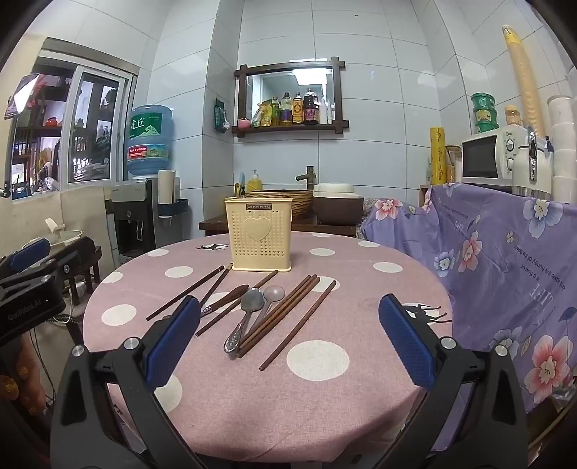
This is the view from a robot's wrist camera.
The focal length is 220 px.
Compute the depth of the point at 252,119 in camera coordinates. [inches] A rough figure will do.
51 inches.
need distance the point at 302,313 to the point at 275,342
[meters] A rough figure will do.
0.08 meters.
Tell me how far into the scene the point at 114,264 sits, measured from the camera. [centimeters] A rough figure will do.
99 centimeters.
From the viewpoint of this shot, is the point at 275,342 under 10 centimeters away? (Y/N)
N.
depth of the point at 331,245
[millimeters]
675 millimeters.
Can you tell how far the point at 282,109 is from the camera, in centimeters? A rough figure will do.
127 centimeters.
